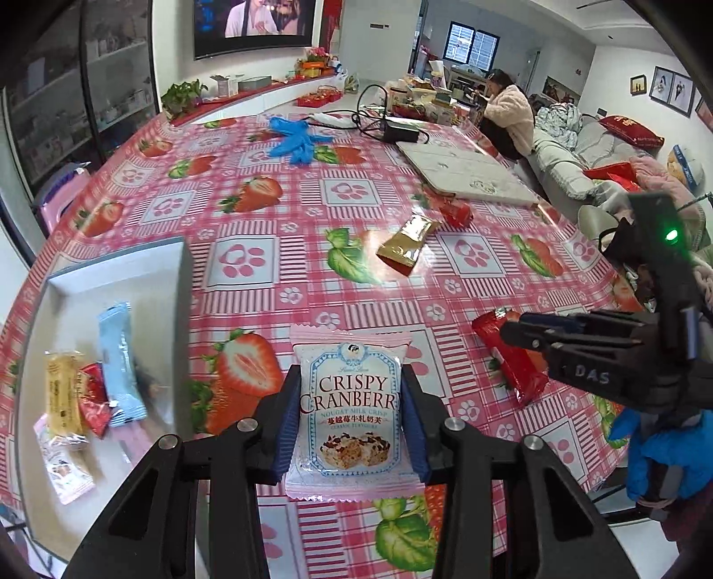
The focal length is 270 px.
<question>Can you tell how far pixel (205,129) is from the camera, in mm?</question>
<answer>Its depth is about 471 mm.</answer>
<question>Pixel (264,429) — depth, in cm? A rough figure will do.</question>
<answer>7 cm from the camera.</answer>
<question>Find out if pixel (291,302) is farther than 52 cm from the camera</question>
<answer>no</answer>
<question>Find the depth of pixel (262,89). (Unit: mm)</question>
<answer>1792 mm or so.</answer>
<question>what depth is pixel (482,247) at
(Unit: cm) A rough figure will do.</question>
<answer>I'd say 31 cm.</answer>
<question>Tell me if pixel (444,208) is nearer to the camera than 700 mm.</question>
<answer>yes</answer>
